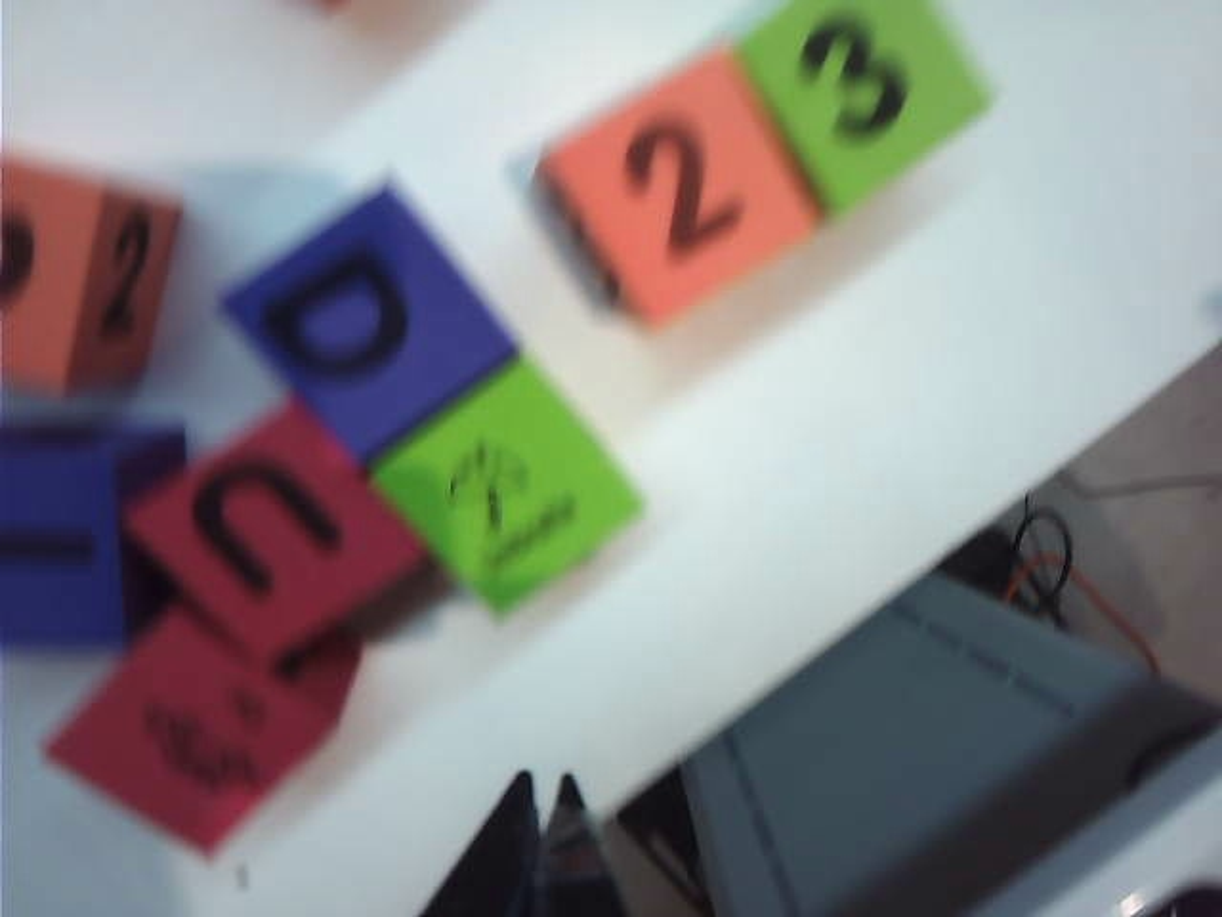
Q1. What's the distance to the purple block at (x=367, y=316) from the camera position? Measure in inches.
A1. Close to 7.9 inches.

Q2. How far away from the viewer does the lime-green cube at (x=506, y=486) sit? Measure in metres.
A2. I'd say 0.214 metres.

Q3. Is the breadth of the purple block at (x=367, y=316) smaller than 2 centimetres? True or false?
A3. False

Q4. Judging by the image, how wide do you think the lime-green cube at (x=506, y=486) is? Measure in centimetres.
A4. My estimate is 4.8 centimetres.

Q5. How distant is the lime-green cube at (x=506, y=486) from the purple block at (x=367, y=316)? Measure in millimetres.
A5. The distance is about 52 millimetres.

